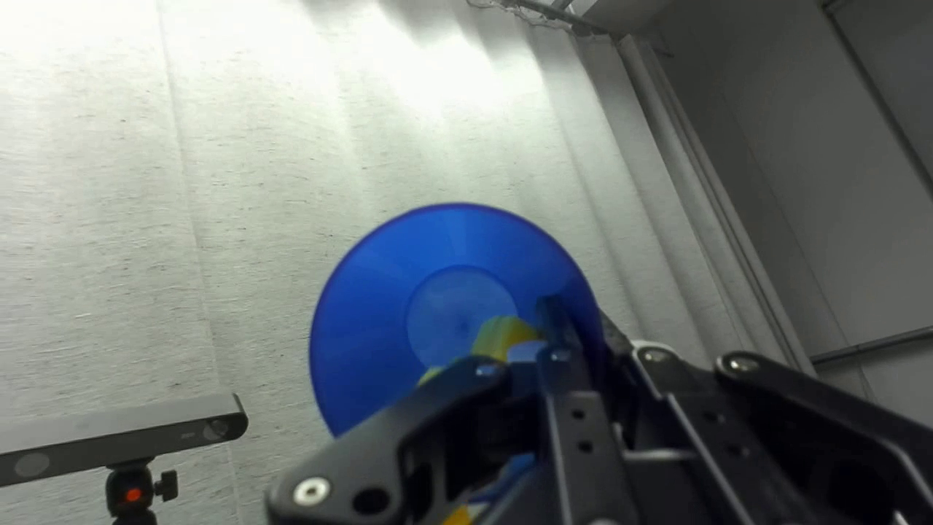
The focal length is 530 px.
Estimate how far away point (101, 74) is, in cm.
115.5
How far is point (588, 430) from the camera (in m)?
0.092
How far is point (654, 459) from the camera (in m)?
0.094
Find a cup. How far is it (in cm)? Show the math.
Pixel: (386, 292)
Edge pixels: (309, 344), (572, 260)
Apparent size = √((572 − 309)² + (344 − 260)²) = 276 px
Actual size ≈ 8.4 cm
Depth = focal length × actual size ÷ apparent size = 530 × 8.4 ÷ 276 = 16.1 cm
